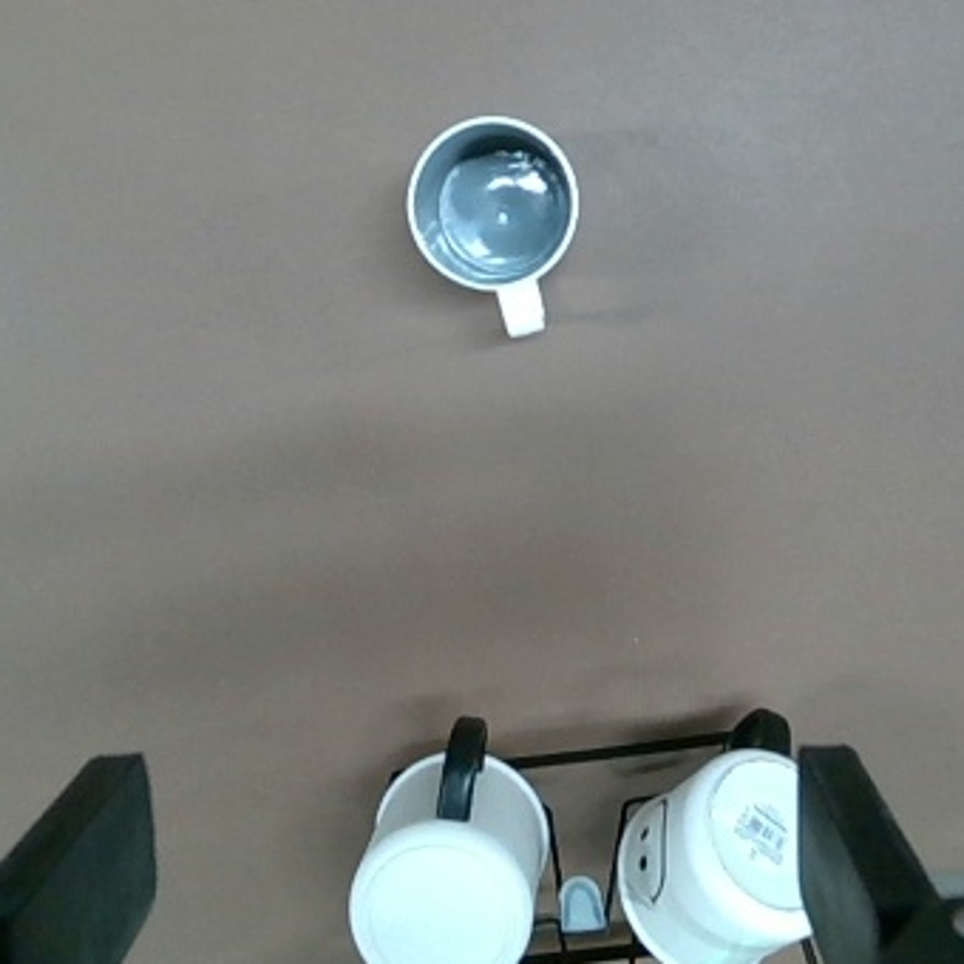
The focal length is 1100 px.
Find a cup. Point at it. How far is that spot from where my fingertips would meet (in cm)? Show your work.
Where the fingertips would meet: at (476, 769), depth ~ 16.4 cm
Cup: at (449, 874), depth ~ 49.7 cm
Ahead = object depth - fingertip depth = 49.7 - 16.4 = 33.3 cm
Right of the fingertips ~ -3.4 cm
Down from the fingertips ~ 17.0 cm
Distance = sqrt(ahead**2 + right**2 + down**2) = sqrt(33.3**2 + (-3.4)**2 + 17.0**2) = 37.5 cm
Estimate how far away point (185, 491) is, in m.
0.638
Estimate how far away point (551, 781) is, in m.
0.644
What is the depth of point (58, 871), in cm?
12.1
